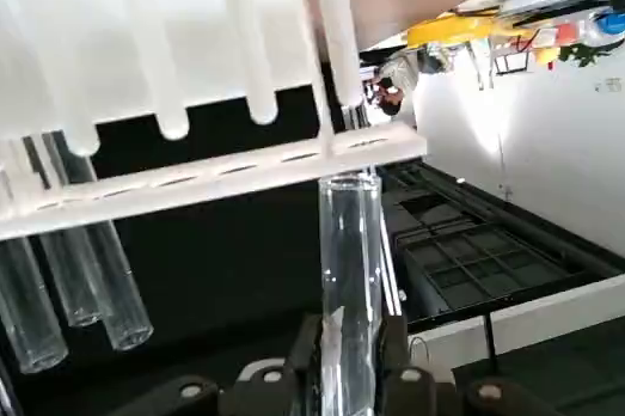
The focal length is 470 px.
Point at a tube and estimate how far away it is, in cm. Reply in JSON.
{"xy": [350, 196], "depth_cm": 13.7}
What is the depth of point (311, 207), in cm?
141.9
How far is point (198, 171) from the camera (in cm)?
21.4
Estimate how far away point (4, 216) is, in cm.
18.0
